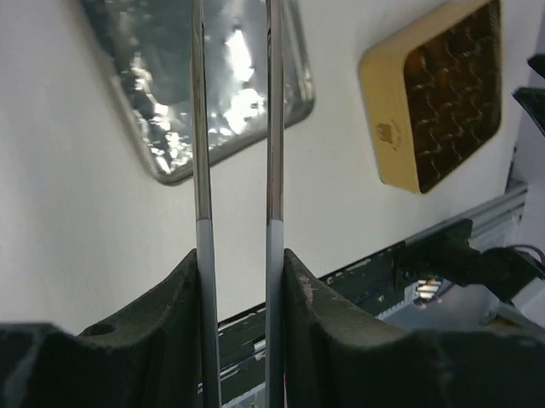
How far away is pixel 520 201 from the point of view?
78.2cm

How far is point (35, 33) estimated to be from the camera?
0.24 m

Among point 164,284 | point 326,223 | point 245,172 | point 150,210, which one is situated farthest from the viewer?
point 326,223

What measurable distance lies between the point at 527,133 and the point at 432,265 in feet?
1.20

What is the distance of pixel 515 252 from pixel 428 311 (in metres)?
0.22

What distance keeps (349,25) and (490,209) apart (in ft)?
1.63

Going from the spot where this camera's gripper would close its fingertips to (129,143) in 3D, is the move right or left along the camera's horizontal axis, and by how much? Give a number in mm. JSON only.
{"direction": "left", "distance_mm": 107}

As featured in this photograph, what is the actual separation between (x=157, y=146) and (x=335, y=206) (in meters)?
0.24

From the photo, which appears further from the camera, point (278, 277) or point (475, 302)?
point (475, 302)

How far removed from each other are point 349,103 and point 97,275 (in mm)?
322

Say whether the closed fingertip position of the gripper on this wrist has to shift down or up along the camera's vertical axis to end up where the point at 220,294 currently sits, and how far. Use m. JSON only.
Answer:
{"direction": "down", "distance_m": 0.081}

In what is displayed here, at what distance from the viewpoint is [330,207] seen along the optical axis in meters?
0.46

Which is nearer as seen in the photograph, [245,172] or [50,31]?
[50,31]

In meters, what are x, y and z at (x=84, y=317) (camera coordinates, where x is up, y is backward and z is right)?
(-0.103, -0.321, -0.171)

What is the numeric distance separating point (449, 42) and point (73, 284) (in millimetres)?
463

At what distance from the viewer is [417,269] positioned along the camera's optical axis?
0.61 metres

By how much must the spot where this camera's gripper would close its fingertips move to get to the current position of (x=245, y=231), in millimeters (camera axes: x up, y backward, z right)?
(-11, -249, -17)

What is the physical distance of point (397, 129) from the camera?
42.6 cm

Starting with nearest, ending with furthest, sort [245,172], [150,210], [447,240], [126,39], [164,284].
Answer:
[164,284]
[126,39]
[150,210]
[245,172]
[447,240]

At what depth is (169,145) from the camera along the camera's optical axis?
12.42 inches

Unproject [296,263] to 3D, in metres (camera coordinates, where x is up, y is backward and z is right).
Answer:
(-0.019, -0.120, 0.008)

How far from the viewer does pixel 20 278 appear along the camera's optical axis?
28.0cm

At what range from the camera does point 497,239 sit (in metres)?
0.77

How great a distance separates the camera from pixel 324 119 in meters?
0.41

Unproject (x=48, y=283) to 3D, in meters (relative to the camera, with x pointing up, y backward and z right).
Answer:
(-0.067, -0.294, -0.188)

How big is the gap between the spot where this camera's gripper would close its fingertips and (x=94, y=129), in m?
0.20

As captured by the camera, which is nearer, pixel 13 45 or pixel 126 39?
pixel 13 45
